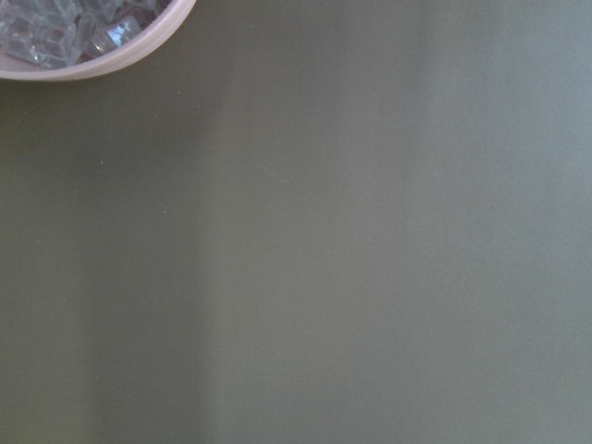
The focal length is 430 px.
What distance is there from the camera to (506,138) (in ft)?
1.074

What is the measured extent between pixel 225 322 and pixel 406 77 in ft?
0.761

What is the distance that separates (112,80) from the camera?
31.0 centimetres

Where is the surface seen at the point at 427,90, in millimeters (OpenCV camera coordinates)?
(98, -98, 321)

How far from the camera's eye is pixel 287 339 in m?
0.336

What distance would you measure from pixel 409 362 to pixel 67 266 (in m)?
0.275

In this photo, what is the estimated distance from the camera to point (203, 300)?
33.0 centimetres

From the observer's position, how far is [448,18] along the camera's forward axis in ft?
1.039

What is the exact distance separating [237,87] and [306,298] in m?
0.168

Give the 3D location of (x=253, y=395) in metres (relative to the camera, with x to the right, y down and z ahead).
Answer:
(-0.034, 0.139, 0.339)

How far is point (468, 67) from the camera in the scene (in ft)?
1.053

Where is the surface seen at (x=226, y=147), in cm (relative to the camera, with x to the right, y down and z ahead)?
(-5.3, -5.5, 31.9)

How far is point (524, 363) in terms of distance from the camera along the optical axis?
34.7 centimetres

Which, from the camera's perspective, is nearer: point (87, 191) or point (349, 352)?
point (87, 191)

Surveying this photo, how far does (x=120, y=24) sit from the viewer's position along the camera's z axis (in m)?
0.259

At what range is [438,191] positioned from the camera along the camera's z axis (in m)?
0.329

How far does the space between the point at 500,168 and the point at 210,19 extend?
0.244m

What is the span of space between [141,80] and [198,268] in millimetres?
145

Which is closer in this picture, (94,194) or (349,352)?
(94,194)

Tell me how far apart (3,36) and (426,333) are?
358 millimetres

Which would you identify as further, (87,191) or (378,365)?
(378,365)
